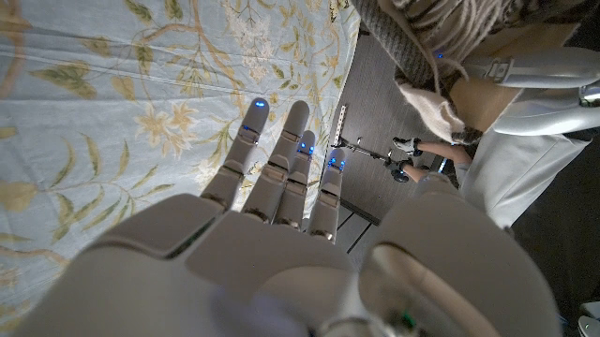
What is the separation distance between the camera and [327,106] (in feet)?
2.595

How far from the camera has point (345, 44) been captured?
71.7cm

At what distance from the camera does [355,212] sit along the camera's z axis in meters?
2.161

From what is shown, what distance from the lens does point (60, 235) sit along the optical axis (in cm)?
33.2

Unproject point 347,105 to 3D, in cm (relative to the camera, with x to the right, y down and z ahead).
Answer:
(39.8, -59.4, 190.1)

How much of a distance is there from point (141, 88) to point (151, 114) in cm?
4.1

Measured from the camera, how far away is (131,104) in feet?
1.112

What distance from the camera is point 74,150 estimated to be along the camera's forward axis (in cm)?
30.8

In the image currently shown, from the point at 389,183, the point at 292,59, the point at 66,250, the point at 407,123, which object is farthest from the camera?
the point at 389,183

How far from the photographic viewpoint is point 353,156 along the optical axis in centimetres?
201.8

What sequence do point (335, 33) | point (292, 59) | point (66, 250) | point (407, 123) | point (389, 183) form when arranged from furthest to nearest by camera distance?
1. point (389, 183)
2. point (407, 123)
3. point (335, 33)
4. point (292, 59)
5. point (66, 250)

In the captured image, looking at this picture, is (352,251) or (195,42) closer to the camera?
(195,42)

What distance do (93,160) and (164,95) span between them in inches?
5.66

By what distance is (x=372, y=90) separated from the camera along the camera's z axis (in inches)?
67.97

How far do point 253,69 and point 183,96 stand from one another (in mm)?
171

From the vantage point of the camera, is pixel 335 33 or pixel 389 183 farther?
pixel 389 183

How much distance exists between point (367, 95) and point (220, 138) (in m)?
1.571

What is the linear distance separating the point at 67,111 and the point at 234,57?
28.1cm

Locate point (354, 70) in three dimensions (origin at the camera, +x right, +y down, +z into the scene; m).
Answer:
(0.434, -0.825, 1.768)

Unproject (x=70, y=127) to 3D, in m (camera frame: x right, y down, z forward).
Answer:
(-0.331, -0.063, 0.297)

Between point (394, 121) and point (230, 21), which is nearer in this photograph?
point (230, 21)

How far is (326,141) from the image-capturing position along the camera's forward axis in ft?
2.910

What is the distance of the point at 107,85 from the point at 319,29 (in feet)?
1.759
